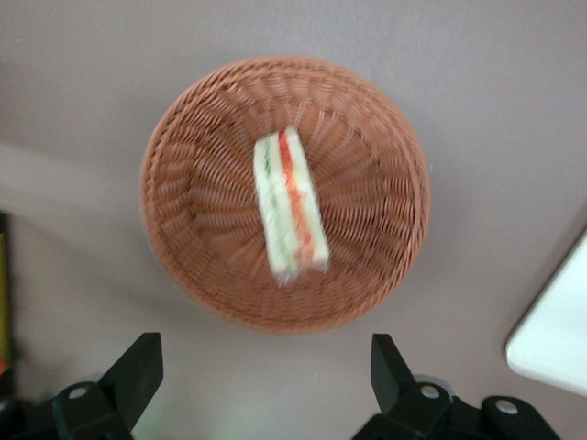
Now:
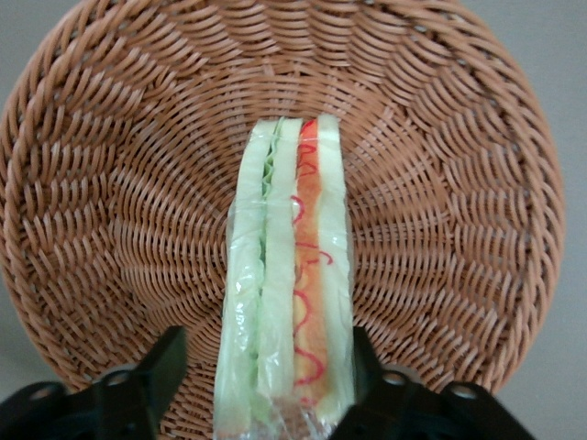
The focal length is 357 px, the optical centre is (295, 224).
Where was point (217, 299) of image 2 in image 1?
[264, 242]
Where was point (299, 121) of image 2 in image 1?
[276, 134]
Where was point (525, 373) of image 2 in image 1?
[455, 236]
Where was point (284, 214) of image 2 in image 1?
[280, 182]
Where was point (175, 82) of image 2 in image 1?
[209, 133]
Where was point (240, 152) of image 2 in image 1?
[252, 158]
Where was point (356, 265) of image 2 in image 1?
[333, 200]
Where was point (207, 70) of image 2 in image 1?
[223, 122]
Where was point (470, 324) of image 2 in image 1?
[400, 212]
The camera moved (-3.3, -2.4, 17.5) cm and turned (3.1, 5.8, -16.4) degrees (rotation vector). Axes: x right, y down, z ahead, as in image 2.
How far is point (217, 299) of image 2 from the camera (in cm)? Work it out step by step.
Same point in image 1: (264, 242)
Lens distortion: small
Without the rotation = (264, 242) rotated by (-3.1, -5.8, 16.4) degrees = (221, 247)
Parallax in y = 247 − 299 = -52 px
Pixels from centre = 247 − 224 = 23 px
Depth = (focal length × move down − pixels from centre × move ahead) / parallax = (357 × (-2.4) − 23 × 17.5) / (-52) = (-856.8 − 402.5) / (-52) = -1259.3 / (-52) = 24.2 cm
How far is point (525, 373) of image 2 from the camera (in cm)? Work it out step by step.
Same point in image 1: (455, 236)
Lens distortion: small
Without the rotation = (455, 236) rotated by (-3.1, -5.8, 16.4) degrees = (403, 293)
Parallax in x = 403 − 525 = -122 px
Pixels from centre = 403 − 295 = 108 px
Depth = (focal length × move right − pixels from centre × move ahead) / parallax = (357 × (-3.3) − 108 × 17.5) / (-122) = (-1178.1 − 1890) / (-122) = -3068.1 / (-122) = 25.1 cm
